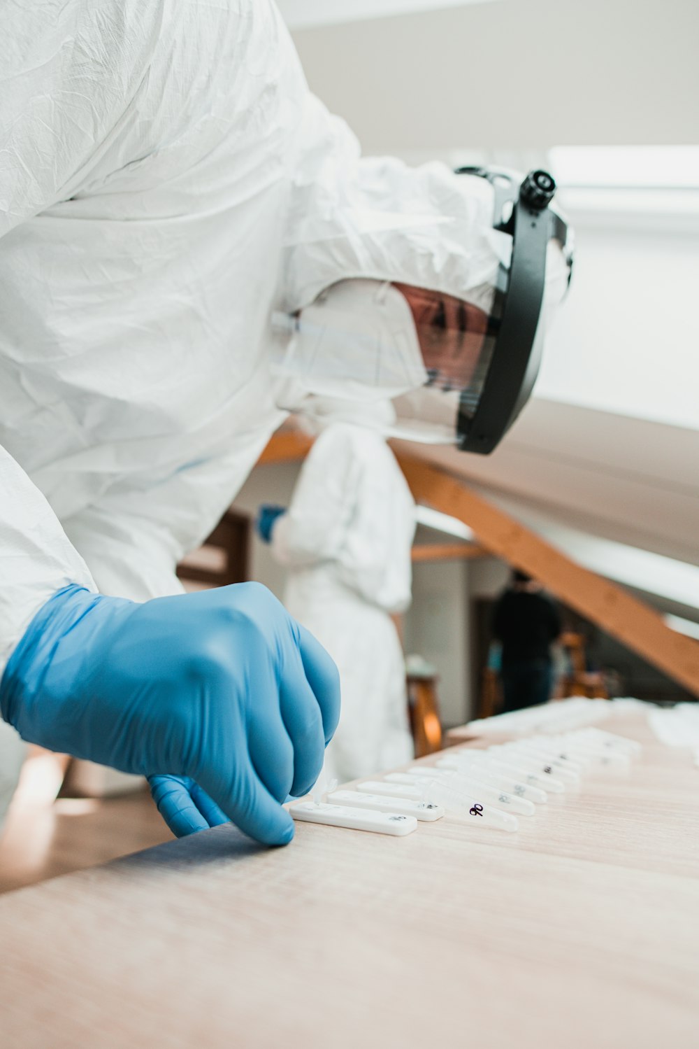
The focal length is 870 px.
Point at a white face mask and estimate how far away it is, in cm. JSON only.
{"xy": [353, 343], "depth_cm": 78.8}
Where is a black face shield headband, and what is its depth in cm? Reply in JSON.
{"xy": [512, 308], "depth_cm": 74.2}
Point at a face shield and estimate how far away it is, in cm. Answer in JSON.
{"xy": [438, 334], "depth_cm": 78.8}
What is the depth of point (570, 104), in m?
0.952
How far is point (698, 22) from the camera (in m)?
0.809
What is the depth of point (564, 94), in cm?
94.3
